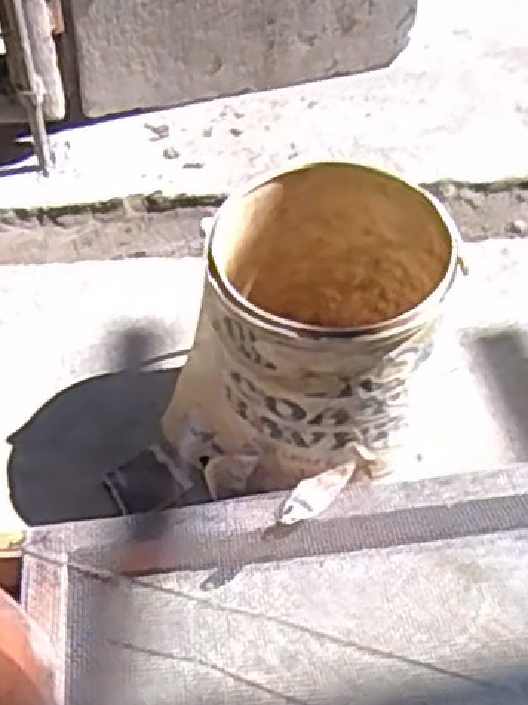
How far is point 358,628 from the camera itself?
2.151ft

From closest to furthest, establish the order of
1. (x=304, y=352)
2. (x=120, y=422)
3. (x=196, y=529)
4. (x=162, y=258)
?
(x=304, y=352) → (x=196, y=529) → (x=120, y=422) → (x=162, y=258)

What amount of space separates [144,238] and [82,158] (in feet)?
0.480

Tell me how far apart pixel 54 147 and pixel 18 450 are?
41.3cm

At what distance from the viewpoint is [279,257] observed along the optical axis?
762 mm

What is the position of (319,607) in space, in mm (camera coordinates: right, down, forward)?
(38, 178, 662)

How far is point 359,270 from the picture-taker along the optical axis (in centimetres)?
75.5

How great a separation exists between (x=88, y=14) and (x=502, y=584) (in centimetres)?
67.7

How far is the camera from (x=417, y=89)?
1.099 m

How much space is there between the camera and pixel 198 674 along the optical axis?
0.635 meters

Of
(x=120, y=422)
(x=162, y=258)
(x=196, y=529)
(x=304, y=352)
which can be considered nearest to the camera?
(x=304, y=352)

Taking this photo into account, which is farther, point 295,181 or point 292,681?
point 295,181

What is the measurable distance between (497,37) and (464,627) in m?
0.784

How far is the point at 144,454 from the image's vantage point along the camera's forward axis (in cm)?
74.9

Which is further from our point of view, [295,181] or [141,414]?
[141,414]

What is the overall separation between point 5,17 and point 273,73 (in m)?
0.332

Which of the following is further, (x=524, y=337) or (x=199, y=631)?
(x=524, y=337)

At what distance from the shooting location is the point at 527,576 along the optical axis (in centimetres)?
68.3

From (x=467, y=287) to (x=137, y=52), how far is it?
444 mm

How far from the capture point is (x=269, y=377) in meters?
0.628

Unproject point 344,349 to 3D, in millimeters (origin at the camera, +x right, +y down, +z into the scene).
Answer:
(51, -2, 595)

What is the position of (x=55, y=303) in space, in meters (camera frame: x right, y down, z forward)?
(-0.200, -0.047, 0.883)

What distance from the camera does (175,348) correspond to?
0.835m
